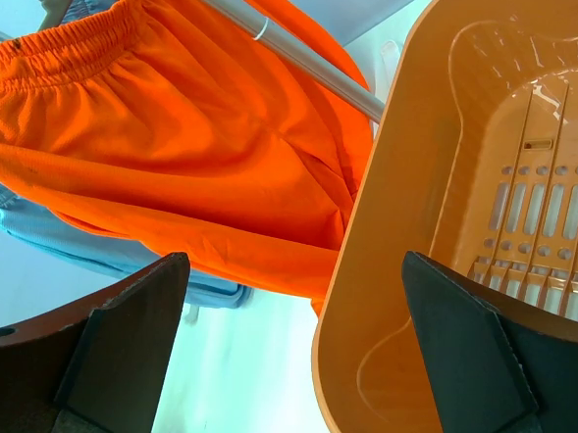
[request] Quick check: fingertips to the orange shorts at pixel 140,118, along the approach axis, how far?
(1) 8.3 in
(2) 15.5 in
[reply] 1
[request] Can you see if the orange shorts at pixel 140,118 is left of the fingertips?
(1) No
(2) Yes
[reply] 2
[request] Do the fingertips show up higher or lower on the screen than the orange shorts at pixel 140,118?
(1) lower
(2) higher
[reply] 1
